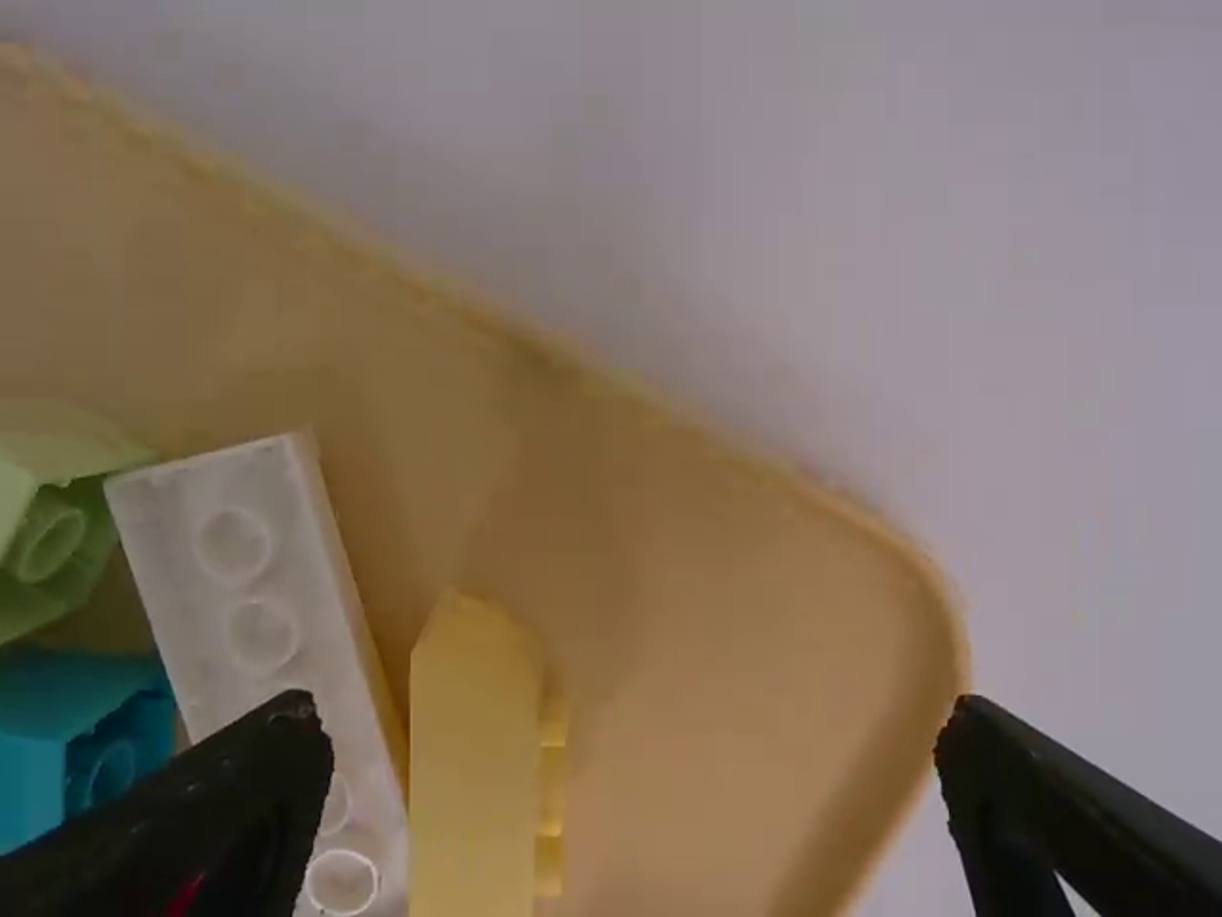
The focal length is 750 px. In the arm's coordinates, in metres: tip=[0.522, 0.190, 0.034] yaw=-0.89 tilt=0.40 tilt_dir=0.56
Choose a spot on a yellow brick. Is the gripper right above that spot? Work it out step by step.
Yellow brick: at (474, 767)
Spot straight below the gripper: (617, 629)
Offset right in the image ≈ -0.023 m
Offset up in the image ≈ -0.012 m
Image right, in the arm's axes = (cos(yaw), sin(yaw)) = (cos(-0.89), sin(-0.89)) = (0.629, -0.777)
Image up, in the arm's axes = (-sin(yaw), cos(yaw)) = (0.777, 0.629)
Move = offset right × image right + offset up × image up = -0.023 × (0.629, -0.777) + (-0.012) × (0.777, 0.629) = (-0.024, 0.010) m
Target = tip + move = (0.522, 0.190) + (-0.024, 0.010) = (0.498, 0.200) m
Length of the move = √((-0.024)² + 0.010²) = 0.026 m
Lined up (within 0.02 m)? 0.026 ≥ 0.02, so no
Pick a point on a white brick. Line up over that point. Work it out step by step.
White brick: at (270, 633)
Spot straight below the gripper: (617, 629)
Offset right in the image ≈ -0.060 m
Offset up in the image ≈ 0.004 m
Image right, in the arm's axes = (cos(yaw), sin(yaw)) = (cos(-0.89), sin(-0.89)) = (0.629, -0.777)
Image up, in the arm's axes = (-sin(yaw), cos(yaw)) = (0.777, 0.629)
Move = offset right × image right + offset up × image up = -0.060 × (0.629, -0.777) + 0.004 × (0.777, 0.629) = (-0.035, 0.049) m
Target = tip + move = (0.522, 0.190) + (-0.035, 0.049) = (0.487, 0.239) m
Length of the move = √((-0.035)² + 0.049²) = 0.060 m
Lined up before moving (within 0.02 m)? 0.060 ≥ 0.02, so no
